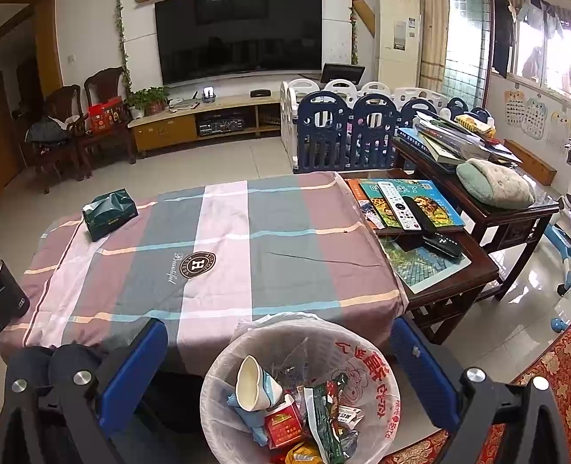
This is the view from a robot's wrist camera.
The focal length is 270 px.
Prompt: Which one is more in the foreground, the big bench at (241, 239) or the bin at (373, 379)?
Response: the bin

Prompt: Distance of the green tissue box at (110, 213) from the lens?
Response: 0.62 m

Prompt: i need the depth for the spot at (355, 161)
Response: 1.90 m

